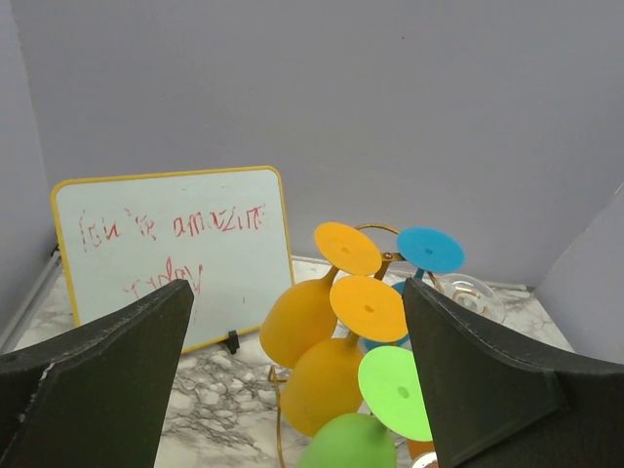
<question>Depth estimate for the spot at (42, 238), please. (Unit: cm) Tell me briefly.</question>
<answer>The spot at (42, 238) sits 70.6 cm from the camera.</answer>
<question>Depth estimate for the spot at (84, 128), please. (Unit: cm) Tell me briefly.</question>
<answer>The spot at (84, 128) sits 65.6 cm from the camera.</answer>
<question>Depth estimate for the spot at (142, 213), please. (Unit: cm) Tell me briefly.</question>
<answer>The spot at (142, 213) sits 55.9 cm from the camera.</answer>
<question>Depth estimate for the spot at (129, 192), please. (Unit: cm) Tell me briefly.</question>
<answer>The spot at (129, 192) sits 54.7 cm from the camera.</answer>
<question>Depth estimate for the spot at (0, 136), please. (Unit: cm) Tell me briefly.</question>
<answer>The spot at (0, 136) sits 55.0 cm from the camera.</answer>
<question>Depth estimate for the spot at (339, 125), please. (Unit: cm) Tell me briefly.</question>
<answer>The spot at (339, 125) sits 69.8 cm from the camera.</answer>
